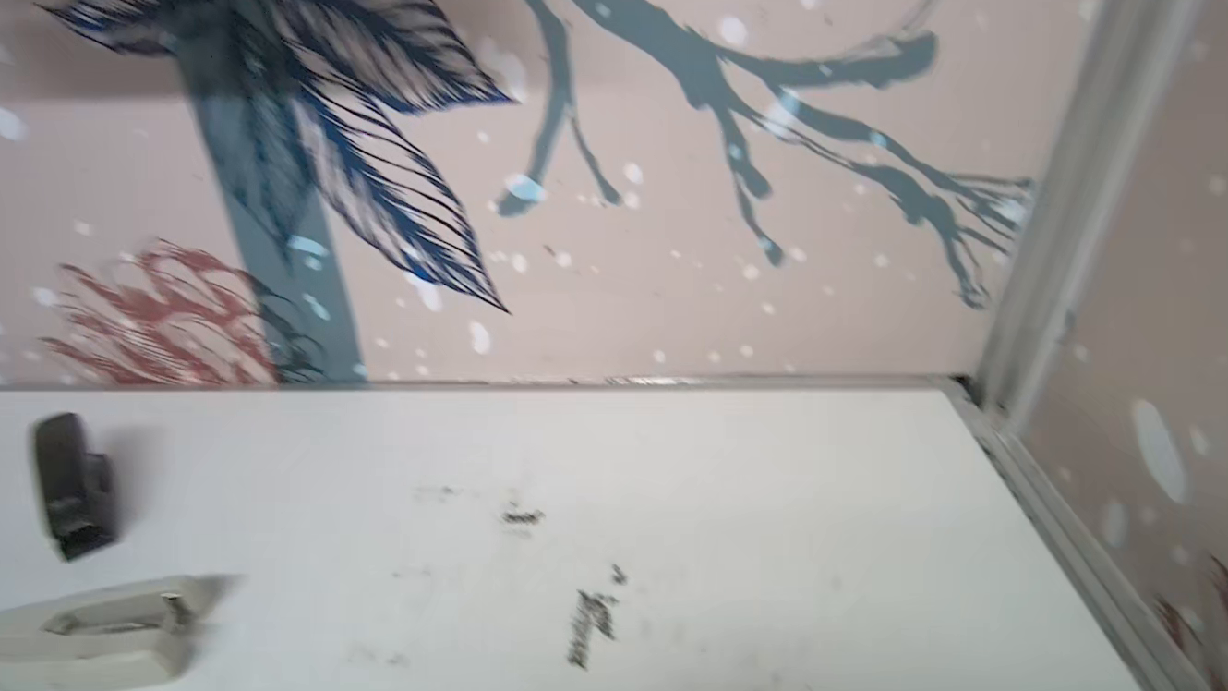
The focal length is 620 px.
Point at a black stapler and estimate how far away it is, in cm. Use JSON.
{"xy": [73, 475], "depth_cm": 40.5}
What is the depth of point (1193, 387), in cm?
37.0
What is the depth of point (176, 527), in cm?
42.2
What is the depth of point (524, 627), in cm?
35.5
